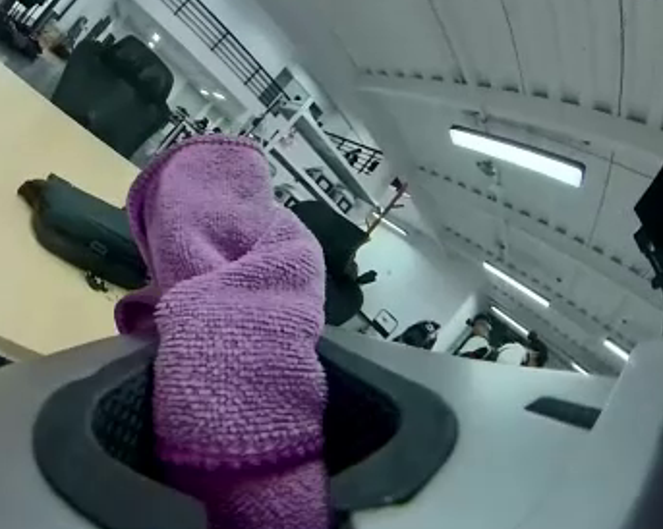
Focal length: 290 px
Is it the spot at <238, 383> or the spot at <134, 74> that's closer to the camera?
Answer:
the spot at <238, 383>
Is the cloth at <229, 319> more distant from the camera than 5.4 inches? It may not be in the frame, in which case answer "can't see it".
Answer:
nope
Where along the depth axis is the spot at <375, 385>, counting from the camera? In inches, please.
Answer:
3.1 inches
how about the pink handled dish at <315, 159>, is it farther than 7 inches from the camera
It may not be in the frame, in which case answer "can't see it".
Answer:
can't see it
